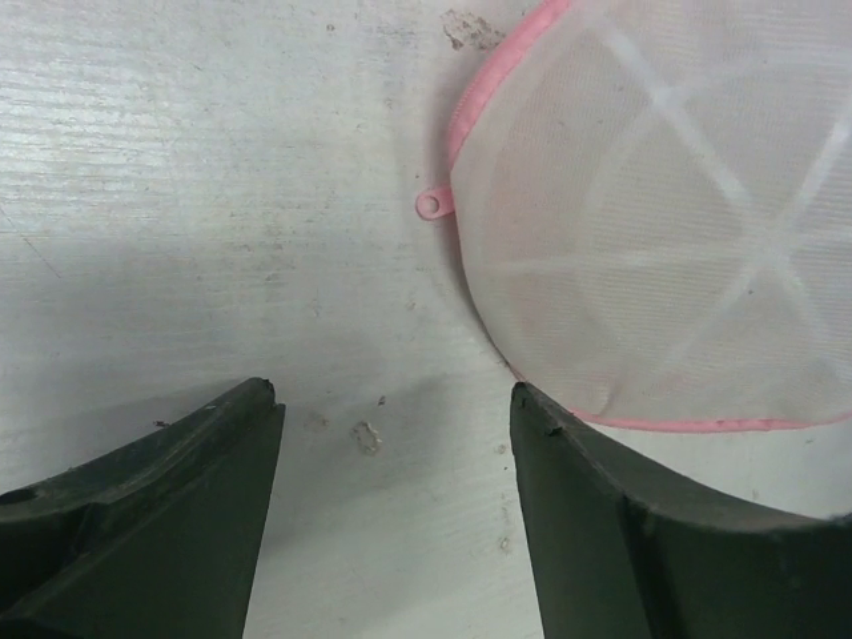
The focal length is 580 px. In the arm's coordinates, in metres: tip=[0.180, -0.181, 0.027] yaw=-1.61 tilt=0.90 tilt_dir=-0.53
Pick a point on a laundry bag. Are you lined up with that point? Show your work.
Laundry bag: pixel (710, 193)
Going straight down, the gripper lands at: (359, 378)
Offset right in the image ≈ 0.072 m
Offset up in the image ≈ 0.051 m
Image right, in the arm's axes = (cos(yaw), sin(yaw)) = (cos(-1.61), sin(-1.61)) = (-0.039, -0.999)
Image up, in the arm's axes = (-sin(yaw), cos(yaw)) = (0.999, -0.039)
Move = offset right * image right + offset up * image up = 0.072 * (-0.039, -0.999) + 0.051 * (0.999, -0.039) = (0.048, -0.074) m
New position = tip + move = (0.180, -0.181) + (0.048, -0.074) = (0.228, -0.255) m
Length of the move = sqrt(0.048^2 + (-0.074)^2) = 0.088 m
Lined up (within 0.02 m)? 0.088 >= 0.02, so no
